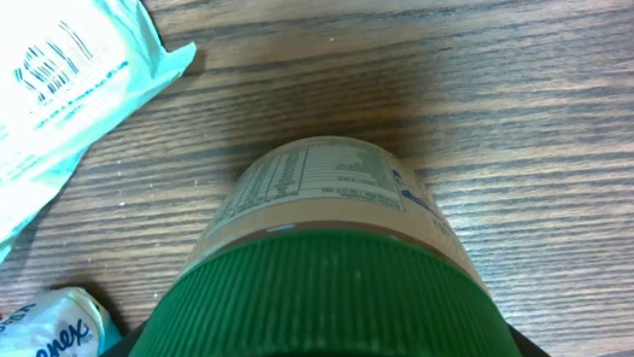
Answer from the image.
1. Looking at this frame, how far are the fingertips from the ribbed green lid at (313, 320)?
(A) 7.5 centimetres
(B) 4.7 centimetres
(B)
